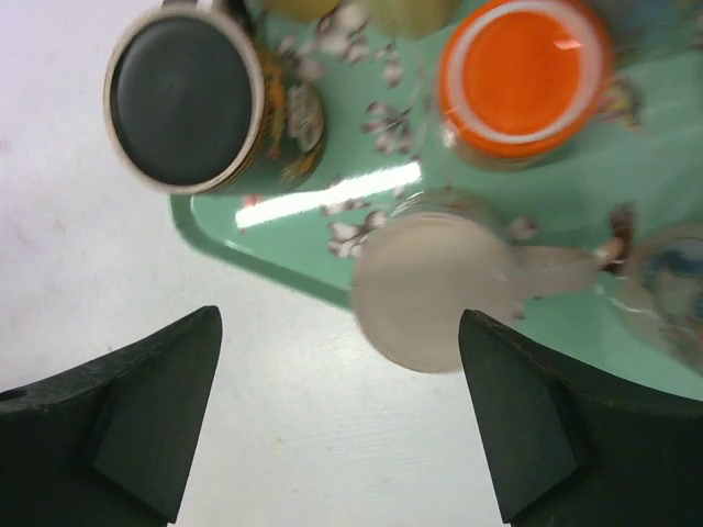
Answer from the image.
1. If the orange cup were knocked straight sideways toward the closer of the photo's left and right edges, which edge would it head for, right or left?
right
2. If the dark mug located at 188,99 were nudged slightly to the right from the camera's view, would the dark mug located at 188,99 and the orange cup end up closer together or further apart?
closer together
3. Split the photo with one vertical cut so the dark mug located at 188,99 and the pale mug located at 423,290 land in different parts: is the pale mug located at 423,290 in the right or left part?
right
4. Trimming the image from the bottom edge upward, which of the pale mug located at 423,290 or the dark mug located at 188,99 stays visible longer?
the dark mug
